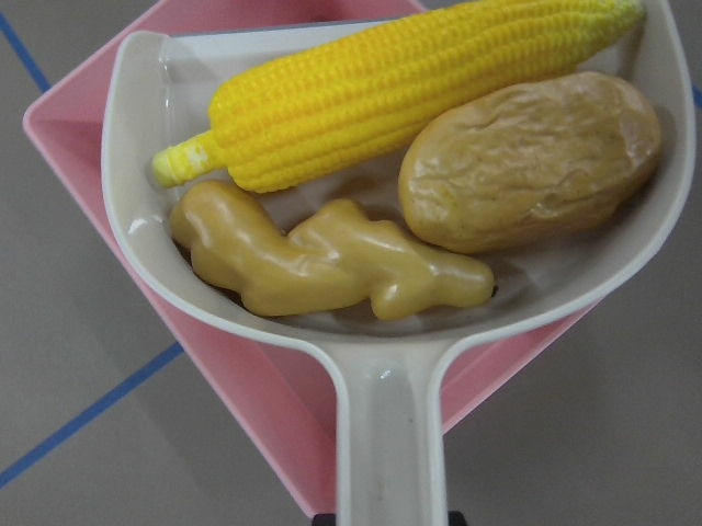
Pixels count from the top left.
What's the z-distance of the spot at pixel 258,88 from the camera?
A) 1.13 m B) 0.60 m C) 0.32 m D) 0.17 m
D

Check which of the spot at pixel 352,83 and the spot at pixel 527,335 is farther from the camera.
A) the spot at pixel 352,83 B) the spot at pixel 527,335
B

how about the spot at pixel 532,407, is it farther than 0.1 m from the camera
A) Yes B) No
A

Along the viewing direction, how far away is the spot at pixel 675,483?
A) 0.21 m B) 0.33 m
B

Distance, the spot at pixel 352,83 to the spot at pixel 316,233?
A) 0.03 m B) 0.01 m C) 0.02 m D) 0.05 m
D

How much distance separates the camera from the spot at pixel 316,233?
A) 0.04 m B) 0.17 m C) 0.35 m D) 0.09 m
B

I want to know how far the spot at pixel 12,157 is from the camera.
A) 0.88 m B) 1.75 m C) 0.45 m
C

